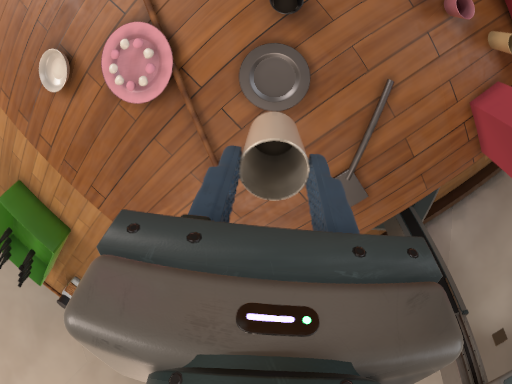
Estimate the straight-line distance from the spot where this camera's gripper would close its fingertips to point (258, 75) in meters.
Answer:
0.34

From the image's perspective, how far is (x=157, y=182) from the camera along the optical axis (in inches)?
23.90

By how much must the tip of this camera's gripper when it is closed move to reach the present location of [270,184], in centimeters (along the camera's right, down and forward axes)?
(-0.2, 1.4, 1.5)

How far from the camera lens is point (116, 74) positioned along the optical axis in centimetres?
43.9

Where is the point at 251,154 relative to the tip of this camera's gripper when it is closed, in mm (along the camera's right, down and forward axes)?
(-15, -10, 29)

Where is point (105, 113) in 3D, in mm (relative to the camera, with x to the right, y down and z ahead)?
(-358, -187, 502)

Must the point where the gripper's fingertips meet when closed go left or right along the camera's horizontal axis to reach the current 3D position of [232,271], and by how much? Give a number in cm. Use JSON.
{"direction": "left", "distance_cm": 1.8}

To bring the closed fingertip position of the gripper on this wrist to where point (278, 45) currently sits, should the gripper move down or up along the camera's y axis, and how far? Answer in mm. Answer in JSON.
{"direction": "up", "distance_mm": 248}

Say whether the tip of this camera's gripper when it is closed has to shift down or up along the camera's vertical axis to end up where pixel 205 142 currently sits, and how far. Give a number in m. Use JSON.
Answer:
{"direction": "up", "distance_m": 0.087}

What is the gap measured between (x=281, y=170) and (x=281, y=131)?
0.04 meters

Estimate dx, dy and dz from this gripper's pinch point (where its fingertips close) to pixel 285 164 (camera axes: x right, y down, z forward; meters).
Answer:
(0.011, -0.003, 0.032)

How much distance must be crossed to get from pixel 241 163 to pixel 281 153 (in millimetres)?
68

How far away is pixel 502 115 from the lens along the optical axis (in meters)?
0.32

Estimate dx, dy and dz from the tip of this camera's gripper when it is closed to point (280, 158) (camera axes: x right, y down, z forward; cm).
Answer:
(0.8, -0.9, 4.2)

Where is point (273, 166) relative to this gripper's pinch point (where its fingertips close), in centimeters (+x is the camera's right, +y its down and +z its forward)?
(0.2, -0.1, 3.4)

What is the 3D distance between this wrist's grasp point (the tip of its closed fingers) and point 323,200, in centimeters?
5.6

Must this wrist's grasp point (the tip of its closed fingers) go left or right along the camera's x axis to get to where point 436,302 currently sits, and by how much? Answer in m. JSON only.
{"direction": "right", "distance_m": 0.040}

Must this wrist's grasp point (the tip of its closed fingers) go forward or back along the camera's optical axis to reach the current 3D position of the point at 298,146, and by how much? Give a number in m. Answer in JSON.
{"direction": "back", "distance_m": 0.021}

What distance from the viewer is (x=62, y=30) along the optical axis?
1.233 feet

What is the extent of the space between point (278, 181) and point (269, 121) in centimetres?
4.3
